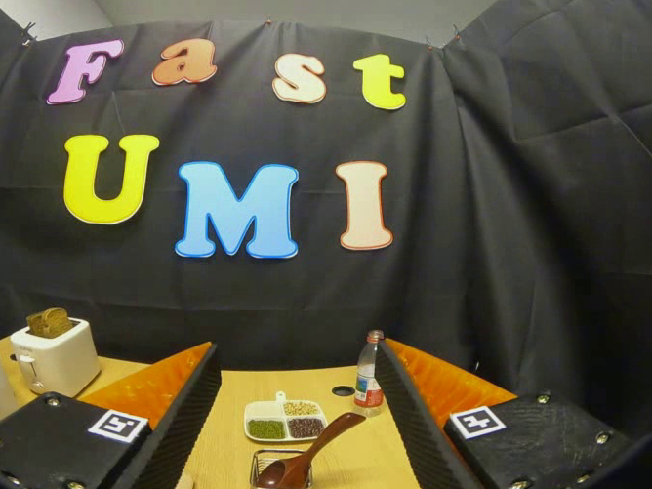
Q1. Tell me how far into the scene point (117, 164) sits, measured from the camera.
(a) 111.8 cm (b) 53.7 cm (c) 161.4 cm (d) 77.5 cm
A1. d

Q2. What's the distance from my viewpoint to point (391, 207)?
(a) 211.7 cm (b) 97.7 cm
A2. b

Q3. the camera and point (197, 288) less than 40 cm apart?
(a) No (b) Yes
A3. a

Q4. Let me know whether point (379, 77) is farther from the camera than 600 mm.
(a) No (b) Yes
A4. b

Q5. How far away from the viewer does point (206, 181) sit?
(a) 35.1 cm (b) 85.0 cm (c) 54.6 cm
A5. b

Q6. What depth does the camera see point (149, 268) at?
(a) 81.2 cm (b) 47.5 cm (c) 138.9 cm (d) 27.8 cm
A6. a

